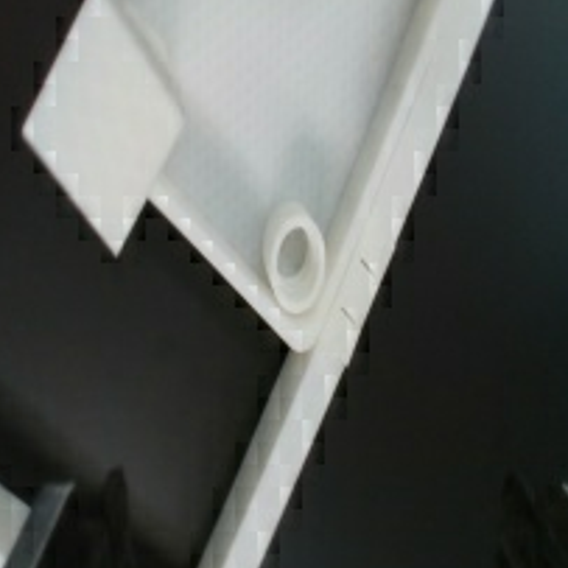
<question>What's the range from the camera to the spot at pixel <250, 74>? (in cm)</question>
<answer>25.5 cm</answer>
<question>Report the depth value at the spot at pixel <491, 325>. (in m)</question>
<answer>0.325 m</answer>
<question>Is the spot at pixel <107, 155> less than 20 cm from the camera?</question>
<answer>yes</answer>
